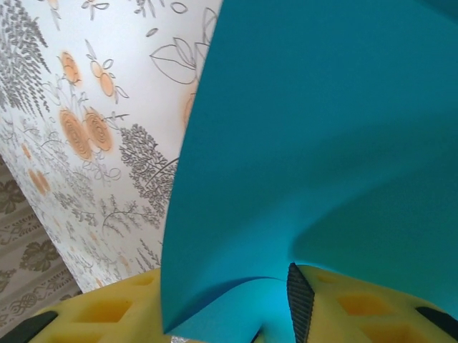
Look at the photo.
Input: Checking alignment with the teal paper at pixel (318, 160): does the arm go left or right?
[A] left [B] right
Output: [B] right
